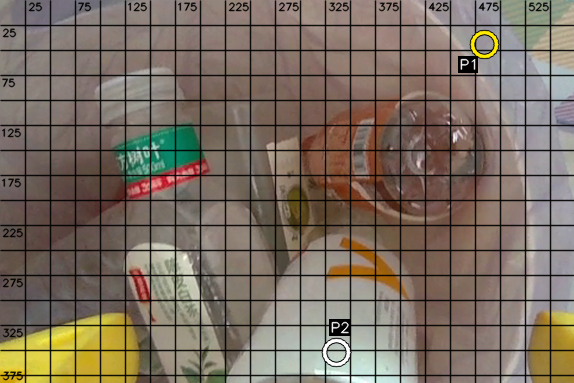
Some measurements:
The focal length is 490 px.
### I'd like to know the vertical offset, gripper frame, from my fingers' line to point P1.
up by 2.3 cm

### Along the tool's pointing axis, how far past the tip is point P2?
3.9 cm

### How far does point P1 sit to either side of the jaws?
right by 6.8 cm

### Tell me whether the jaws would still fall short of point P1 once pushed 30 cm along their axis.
nope

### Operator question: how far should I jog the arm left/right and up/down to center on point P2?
right by 0.2 cm and down by 4.7 cm

